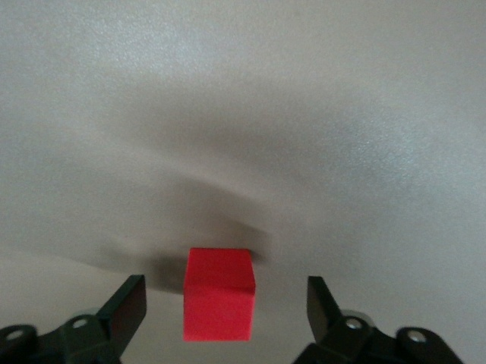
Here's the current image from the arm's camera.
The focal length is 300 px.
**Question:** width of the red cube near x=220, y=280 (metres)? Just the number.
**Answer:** 0.03

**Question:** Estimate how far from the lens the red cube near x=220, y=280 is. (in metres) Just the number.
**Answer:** 0.14

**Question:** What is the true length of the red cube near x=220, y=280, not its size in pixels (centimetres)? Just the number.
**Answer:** 5

